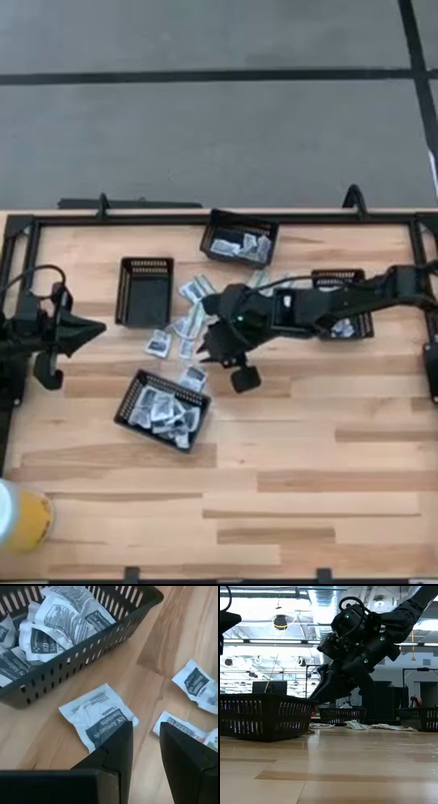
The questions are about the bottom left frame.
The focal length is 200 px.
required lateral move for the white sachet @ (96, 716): left
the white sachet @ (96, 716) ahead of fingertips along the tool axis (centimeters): 4
